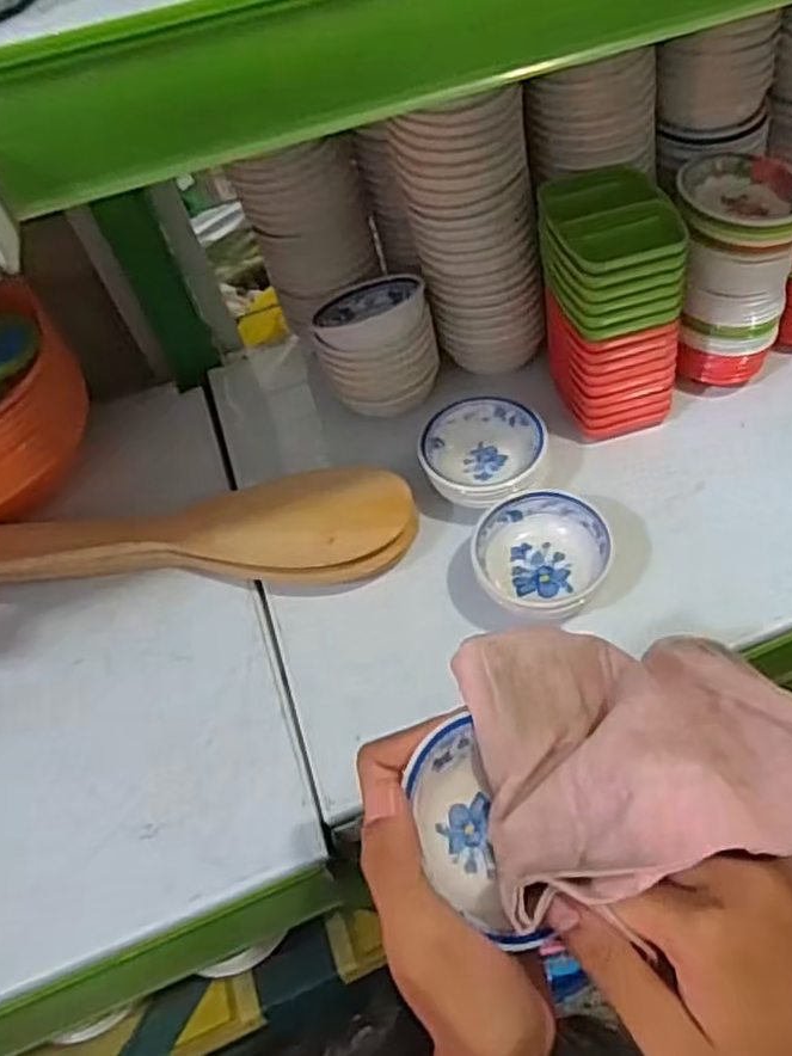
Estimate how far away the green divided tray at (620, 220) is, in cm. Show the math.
Endpoints: (538, 221), (682, 221)
True size ≈ 9.2 cm
Size in the image = 682 - 538 = 144 px
Focal length ≈ 820 px
Depth = focal length × true size / size in the image = 820 × 9.2 / 144 = 52.4 cm
